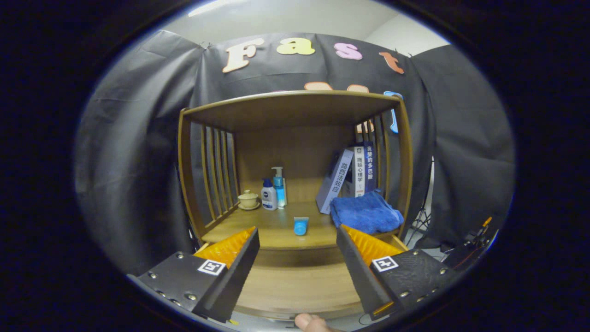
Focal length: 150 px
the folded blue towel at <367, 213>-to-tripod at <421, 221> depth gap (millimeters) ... 571
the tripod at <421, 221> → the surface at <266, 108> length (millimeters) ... 1452
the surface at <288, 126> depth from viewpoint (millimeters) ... 598
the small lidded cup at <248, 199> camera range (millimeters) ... 554
